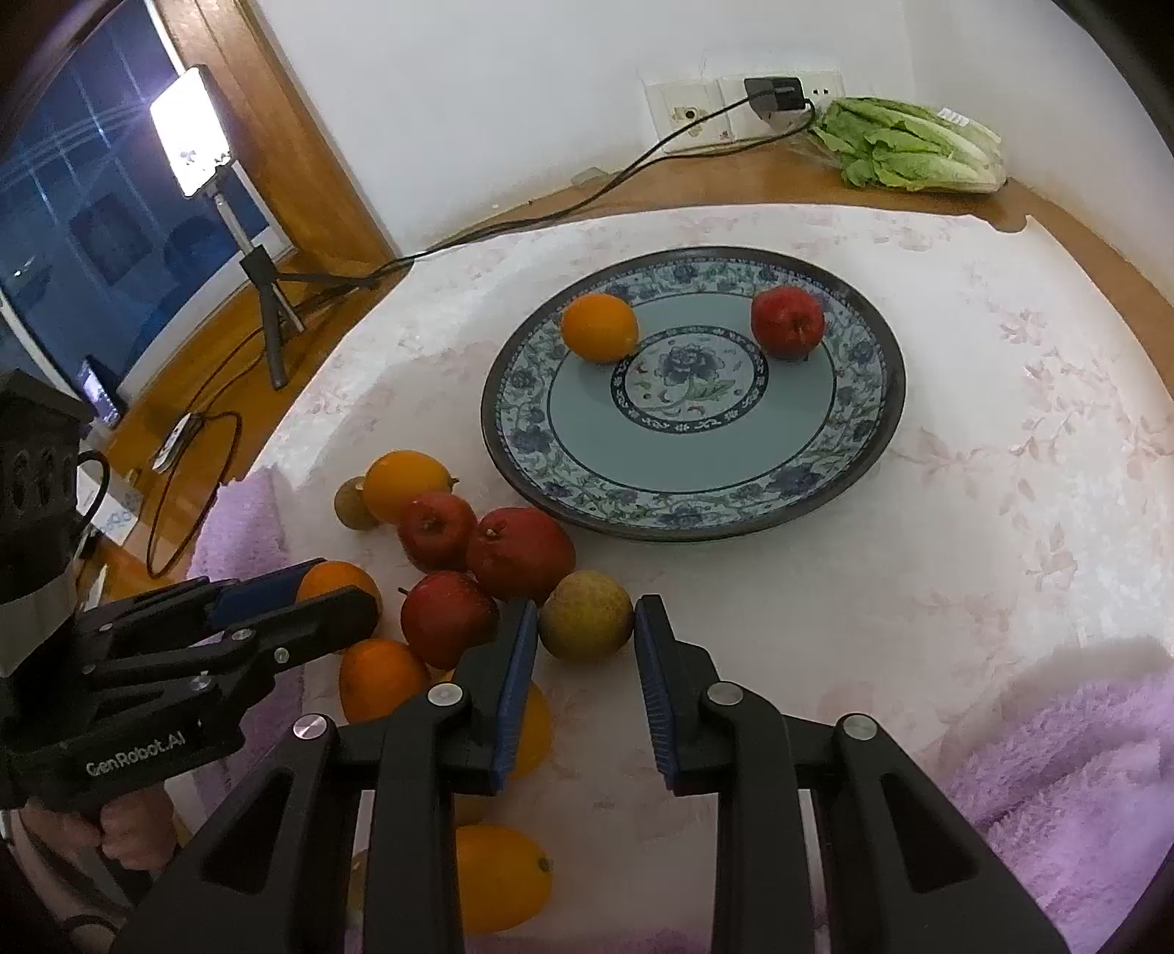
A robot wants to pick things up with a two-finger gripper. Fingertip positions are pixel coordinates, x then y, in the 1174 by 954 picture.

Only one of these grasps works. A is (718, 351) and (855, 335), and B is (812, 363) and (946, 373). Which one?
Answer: A

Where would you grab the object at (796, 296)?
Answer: [[721, 338], [856, 343]]

